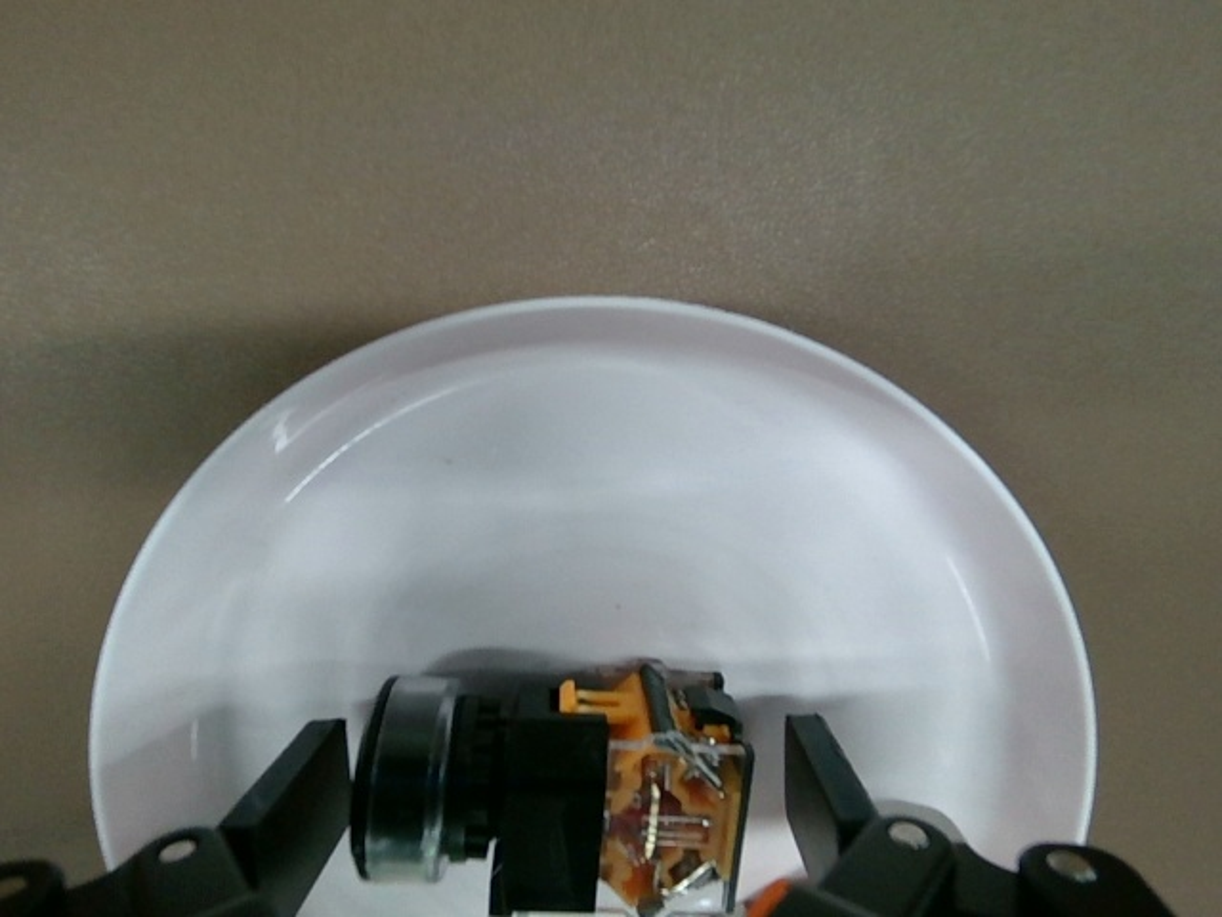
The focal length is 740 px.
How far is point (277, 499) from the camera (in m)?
0.135
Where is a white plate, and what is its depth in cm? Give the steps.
Location: (548, 482)
Edge pixels: (132, 570), (1072, 612)
Apparent size = sqrt((1072 - 132)^2 + (612 - 570)^2) = 941 px
Real size ≈ 16.4 cm
Distance from the camera = focal length * real size / apparent size = 740 * 16.4 / 941 = 12.9 cm
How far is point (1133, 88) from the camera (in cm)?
13.0
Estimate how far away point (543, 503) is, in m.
0.139
